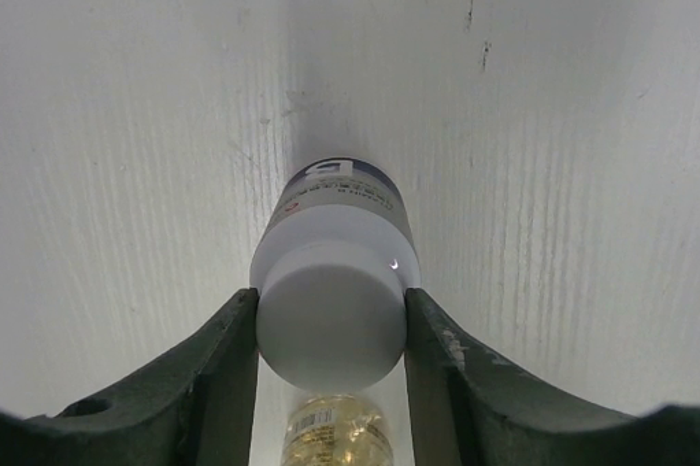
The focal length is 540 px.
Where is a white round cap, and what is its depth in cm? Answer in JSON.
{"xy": [329, 322], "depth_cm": 13.1}
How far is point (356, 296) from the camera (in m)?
0.13
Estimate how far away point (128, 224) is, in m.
0.22
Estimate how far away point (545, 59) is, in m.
0.19
